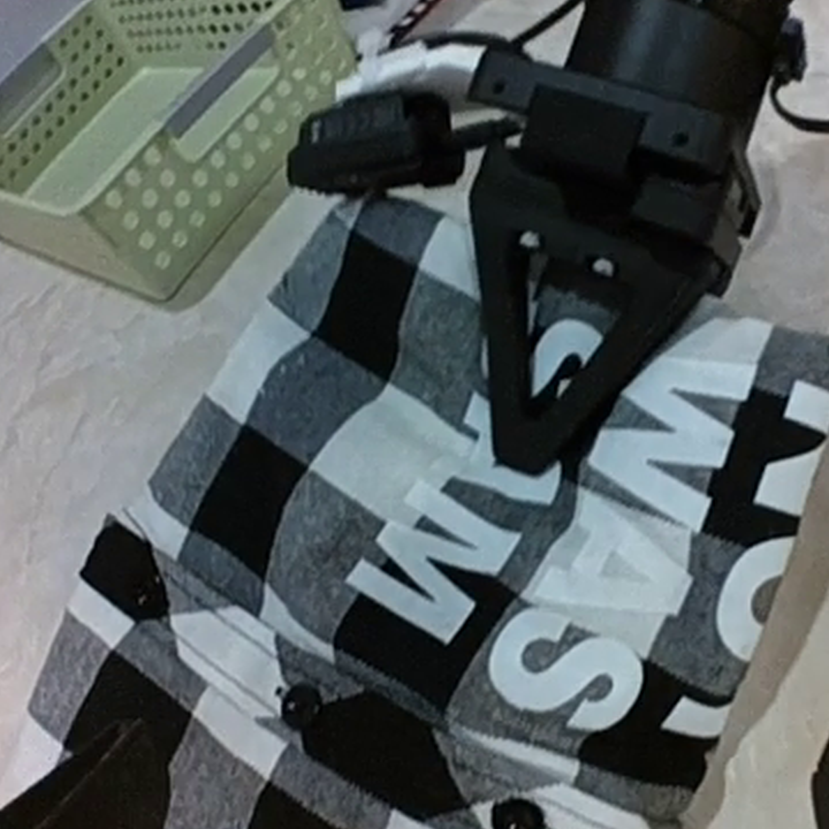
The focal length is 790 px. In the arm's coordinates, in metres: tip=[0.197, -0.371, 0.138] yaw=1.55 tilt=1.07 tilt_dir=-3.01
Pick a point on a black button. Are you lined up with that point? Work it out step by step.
Black button: pixel (300, 701)
Where the gripper would land if lowered straight down: (594, 817)
Error right in the image ≈ -0.081 m
Error up in the image ≈ 0.032 m
Image right, in the arm's axes = (cos(yaw), sin(yaw)) = (cos(1.55), sin(1.55)) = (0.021, 1.000)
Image up, in the arm's axes = (-sin(yaw), cos(yaw)) = (-1.000, 0.021)
Move = error right × image right + error up × image up = -0.081 × (0.021, 1.000) + 0.032 × (-1.000, 0.021) = (-0.034, -0.080) m
Goal = tip + move = (0.197, -0.371) + (-0.034, -0.080) = (0.163, -0.451) m
Length of the move = √((-0.034)² + (-0.080)²) = 0.087 m
Lined up (within 0.02 m)? 0.087 ≥ 0.02, so no
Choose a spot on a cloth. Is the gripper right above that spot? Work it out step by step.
Cloth: pixel (434, 678)
Where the gripper would land if lowered straight down: (594, 817)
Error right in the image ≈ -0.040 m
Error up in the image ≈ 0.037 m
Image right, in the arm's axes = (cos(yaw), sin(yaw)) = (cos(1.55), sin(1.55)) = (0.021, 1.000)
Image up, in the arm's axes = (-sin(yaw), cos(yaw)) = (-1.000, 0.021)
Move = error right × image right + error up × image up = -0.040 × (0.021, 1.000) + 0.037 × (-1.000, 0.021) = (-0.038, -0.039) m
Goal = tip + move = (0.197, -0.371) + (-0.038, -0.039) = (0.159, -0.410) m
Length of the move = √((-0.038)² + (-0.039)²) = 0.054 m
Lined up (within 0.02 m)? 0.054 ≥ 0.02, so no
